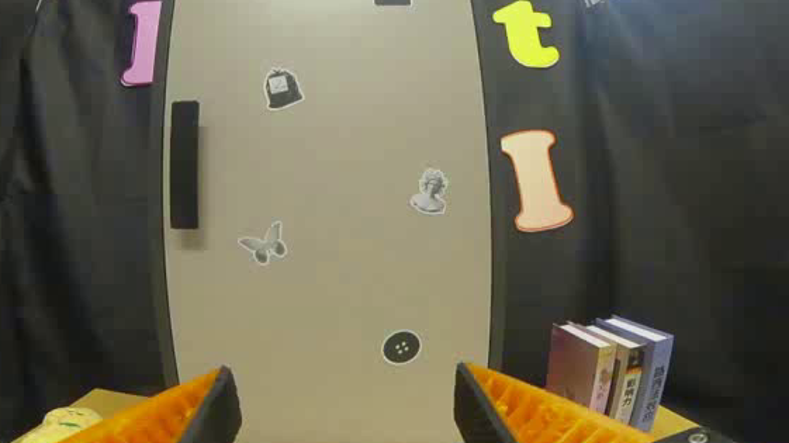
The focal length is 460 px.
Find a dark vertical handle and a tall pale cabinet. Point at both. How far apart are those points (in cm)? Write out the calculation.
Dark vertical handle: at (184, 163), depth ~ 42.0 cm
Tall pale cabinet: at (329, 175), depth ~ 44.4 cm
Gap across the image ~ 13.9 cm
Depth gap = 44.4 - 42.0 = 2.4 cm
Total distance = sqrt(gap across the image**2 + depth gap**2) = sqrt(13.9**2 + 2.4**2) = 14.1 cm
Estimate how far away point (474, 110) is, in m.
0.46
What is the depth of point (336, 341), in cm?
42.8
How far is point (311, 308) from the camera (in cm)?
43.0
